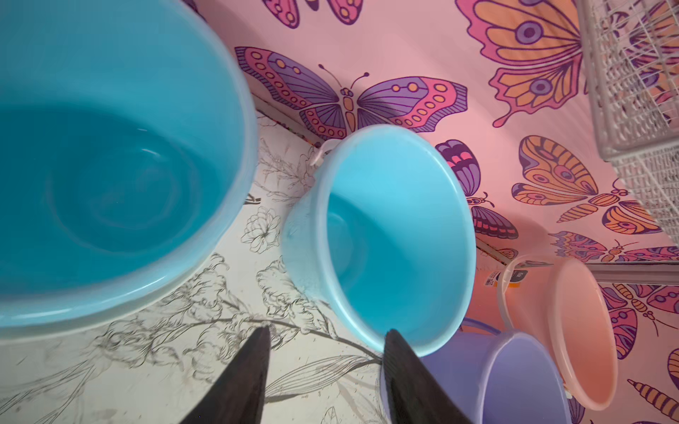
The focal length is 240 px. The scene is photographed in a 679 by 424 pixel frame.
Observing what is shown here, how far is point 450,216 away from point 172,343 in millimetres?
363

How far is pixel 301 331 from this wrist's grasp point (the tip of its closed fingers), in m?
0.29

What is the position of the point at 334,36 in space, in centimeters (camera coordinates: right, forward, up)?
(0.8, 29.0, 19.6)

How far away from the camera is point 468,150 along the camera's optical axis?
389mm

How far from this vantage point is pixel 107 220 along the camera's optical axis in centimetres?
27.0

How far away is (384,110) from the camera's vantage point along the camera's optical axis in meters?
0.36

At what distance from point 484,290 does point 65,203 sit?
0.64m

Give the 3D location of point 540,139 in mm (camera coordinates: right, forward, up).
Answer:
(300, 334, 91)

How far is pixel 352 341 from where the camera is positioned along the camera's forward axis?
387mm

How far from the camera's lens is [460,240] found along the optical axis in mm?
289

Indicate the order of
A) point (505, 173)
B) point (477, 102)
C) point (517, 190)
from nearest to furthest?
point (477, 102), point (505, 173), point (517, 190)

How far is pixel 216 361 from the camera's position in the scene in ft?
0.97

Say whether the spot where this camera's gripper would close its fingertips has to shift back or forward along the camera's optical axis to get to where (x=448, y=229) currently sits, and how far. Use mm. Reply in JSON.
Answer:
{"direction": "forward", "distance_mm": 203}

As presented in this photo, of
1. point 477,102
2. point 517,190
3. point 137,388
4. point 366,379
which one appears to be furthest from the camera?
point 517,190

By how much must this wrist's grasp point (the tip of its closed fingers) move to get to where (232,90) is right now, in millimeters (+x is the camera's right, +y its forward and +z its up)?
(-73, 88, 135)

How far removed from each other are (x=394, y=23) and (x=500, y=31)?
106 mm

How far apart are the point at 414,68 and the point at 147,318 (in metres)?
0.42

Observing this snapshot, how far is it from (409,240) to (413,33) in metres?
0.24

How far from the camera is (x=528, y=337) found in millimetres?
311

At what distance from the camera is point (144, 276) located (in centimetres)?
13.6

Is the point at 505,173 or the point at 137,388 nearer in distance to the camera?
the point at 137,388

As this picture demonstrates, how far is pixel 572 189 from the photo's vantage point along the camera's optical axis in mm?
401

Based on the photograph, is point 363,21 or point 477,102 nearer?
point 363,21

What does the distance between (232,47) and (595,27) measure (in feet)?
1.32

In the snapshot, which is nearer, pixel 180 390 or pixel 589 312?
pixel 180 390

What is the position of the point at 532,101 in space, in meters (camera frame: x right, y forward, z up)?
(0.253, 0.294, 0.123)

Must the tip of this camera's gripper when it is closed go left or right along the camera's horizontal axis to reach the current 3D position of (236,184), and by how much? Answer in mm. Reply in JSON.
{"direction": "left", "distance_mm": 66}
